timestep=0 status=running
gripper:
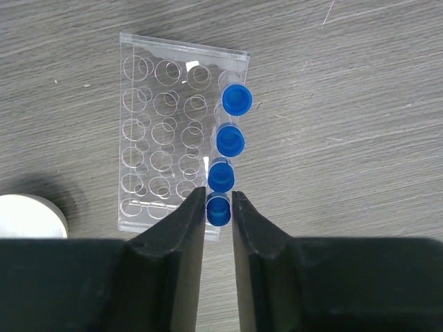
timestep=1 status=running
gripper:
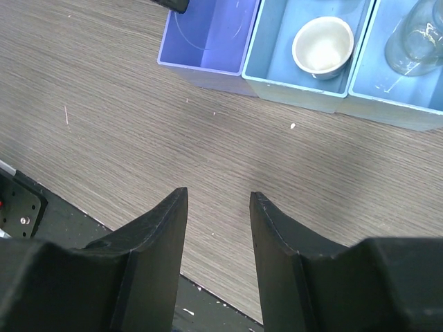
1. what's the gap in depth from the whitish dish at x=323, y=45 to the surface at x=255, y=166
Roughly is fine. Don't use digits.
fifty-three millimetres
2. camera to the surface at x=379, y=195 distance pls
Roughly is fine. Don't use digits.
two hundred thirty-four millimetres
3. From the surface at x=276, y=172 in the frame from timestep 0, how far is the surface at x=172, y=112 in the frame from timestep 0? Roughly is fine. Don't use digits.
ninety-five millimetres
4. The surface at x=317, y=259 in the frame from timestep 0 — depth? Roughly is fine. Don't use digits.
thirty-three millimetres
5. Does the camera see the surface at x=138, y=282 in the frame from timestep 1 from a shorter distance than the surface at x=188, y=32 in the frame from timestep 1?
yep
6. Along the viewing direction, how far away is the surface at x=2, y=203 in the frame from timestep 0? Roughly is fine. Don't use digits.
two hundred two millimetres
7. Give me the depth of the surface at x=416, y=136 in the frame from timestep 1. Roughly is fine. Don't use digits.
two hundred twenty-six millimetres
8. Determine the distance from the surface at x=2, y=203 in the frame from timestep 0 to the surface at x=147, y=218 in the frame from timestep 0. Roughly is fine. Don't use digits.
one hundred six millimetres
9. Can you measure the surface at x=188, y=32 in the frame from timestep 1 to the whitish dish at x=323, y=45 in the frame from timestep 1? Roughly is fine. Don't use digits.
one hundred nineteen millimetres
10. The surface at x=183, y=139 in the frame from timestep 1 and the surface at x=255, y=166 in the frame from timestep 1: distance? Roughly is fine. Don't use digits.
eighty-four millimetres
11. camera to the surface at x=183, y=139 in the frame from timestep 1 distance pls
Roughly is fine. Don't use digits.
two hundred ninety-two millimetres
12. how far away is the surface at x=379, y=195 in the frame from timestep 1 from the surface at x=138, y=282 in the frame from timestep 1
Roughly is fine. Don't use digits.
two hundred thirty millimetres
